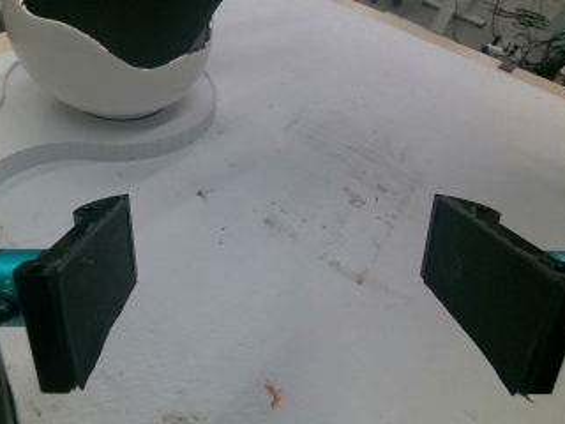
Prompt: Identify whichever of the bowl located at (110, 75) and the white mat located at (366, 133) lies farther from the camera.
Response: white mat

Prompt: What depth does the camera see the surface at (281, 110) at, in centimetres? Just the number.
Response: 36.4

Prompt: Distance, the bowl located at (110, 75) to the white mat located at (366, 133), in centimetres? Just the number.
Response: 23.4

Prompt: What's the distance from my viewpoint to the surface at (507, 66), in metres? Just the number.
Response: 0.631

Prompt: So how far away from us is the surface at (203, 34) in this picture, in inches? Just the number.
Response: 10.7

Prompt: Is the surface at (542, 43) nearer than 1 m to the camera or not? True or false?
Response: False

